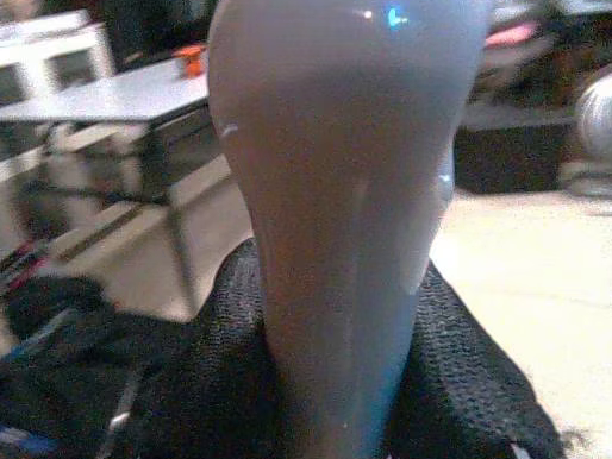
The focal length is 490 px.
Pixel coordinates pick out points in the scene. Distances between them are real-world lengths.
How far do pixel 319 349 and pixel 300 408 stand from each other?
0.01 metres

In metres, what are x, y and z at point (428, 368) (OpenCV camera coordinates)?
(0.016, 0.018, 0.065)

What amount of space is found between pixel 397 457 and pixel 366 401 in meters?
0.01

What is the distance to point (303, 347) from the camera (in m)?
0.06

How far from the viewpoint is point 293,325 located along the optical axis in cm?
6.0

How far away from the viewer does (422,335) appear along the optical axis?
0.222ft

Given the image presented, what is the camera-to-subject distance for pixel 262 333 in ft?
0.21

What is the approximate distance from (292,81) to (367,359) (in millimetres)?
35

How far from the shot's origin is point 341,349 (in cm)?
5.9

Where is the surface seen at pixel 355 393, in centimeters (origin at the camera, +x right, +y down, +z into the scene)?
(0.6, 2.1, 6.3)

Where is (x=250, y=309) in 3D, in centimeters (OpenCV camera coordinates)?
(-0.8, 1.1, 6.6)

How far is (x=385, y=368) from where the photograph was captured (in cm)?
6.2

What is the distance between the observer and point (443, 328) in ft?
0.22

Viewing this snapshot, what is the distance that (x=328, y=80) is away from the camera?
5.8 cm

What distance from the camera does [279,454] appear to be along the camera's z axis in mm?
65
